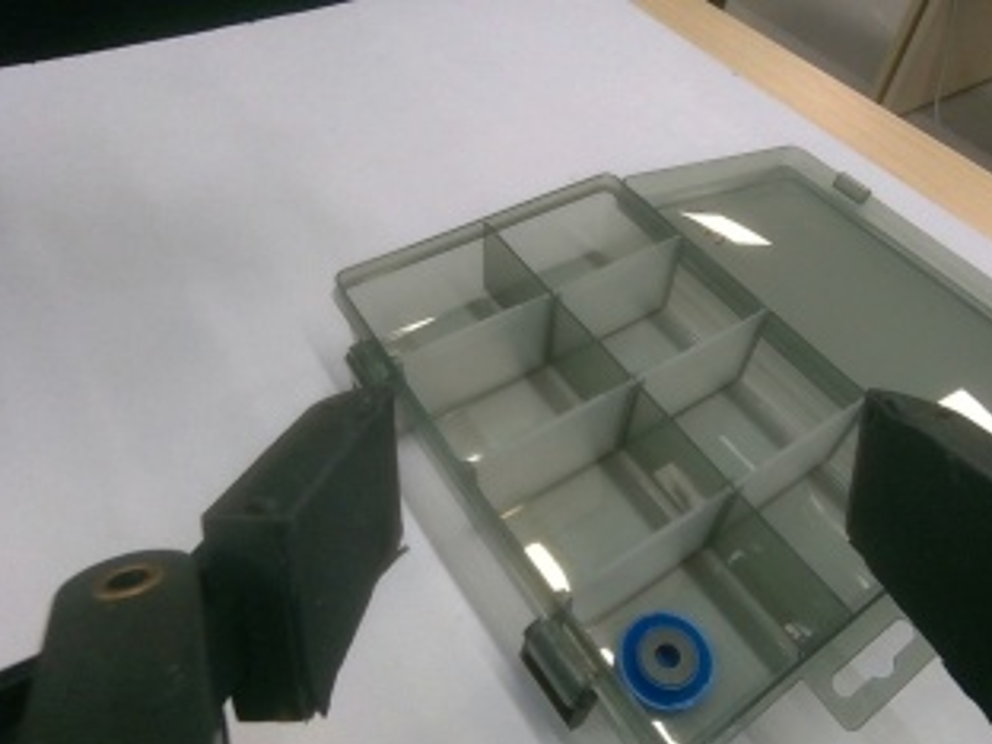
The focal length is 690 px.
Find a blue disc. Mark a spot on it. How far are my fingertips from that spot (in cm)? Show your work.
Where the fingertips would meet: at (616, 421), depth ≈ 11.2 cm
Blue disc: at (662, 650), depth ≈ 21.4 cm
Ahead = object depth - fingertip depth = 21.4 - 11.2 = 10.2 cm
Right of the fingertips ≈ 2.3 cm
Down from the fingertips ≈ 7.7 cm
Distance = √(ahead² + right² + down²) = √(10.2² + 2.3² + 7.7²) = 13.0 cm
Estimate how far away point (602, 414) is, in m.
0.23
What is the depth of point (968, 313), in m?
0.32
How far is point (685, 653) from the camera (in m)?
0.21
